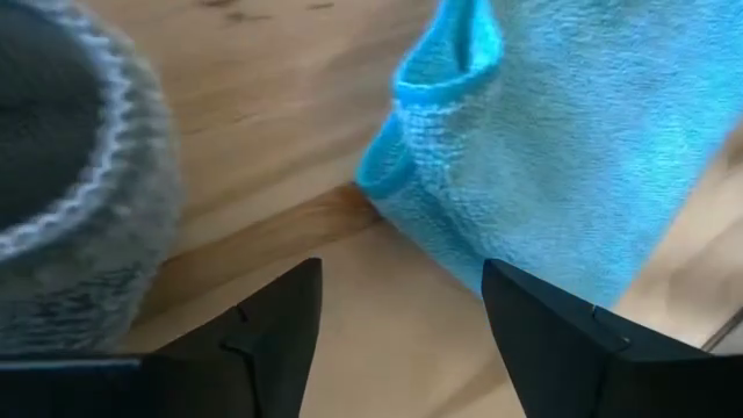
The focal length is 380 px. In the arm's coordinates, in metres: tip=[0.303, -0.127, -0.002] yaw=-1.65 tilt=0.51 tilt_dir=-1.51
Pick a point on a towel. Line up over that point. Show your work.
Towel: pixel (569, 100)
Where the gripper would land: (391, 265)
Gap right in the image: about 0.068 m
Gap up in the image: about 0.051 m
Image right, in the arm's axes = (cos(yaw), sin(yaw)) = (cos(-1.65), sin(-1.65)) = (-0.079, -0.997)
Image up, in the arm's axes = (-sin(yaw), cos(yaw)) = (0.997, -0.079)
Move = gap right * image right + gap up * image up = 0.068 * (-0.079, -0.997) + 0.051 * (0.997, -0.079) = (0.045, -0.072) m
Target = tip + move = (0.303, -0.127) + (0.045, -0.072) = (0.348, -0.199) m
Distance to move = sqrt(0.045^2 + (-0.072)^2) = 0.085 m
Lined up to begin with (within 0.02 m)? 0.085 >= 0.02, so no
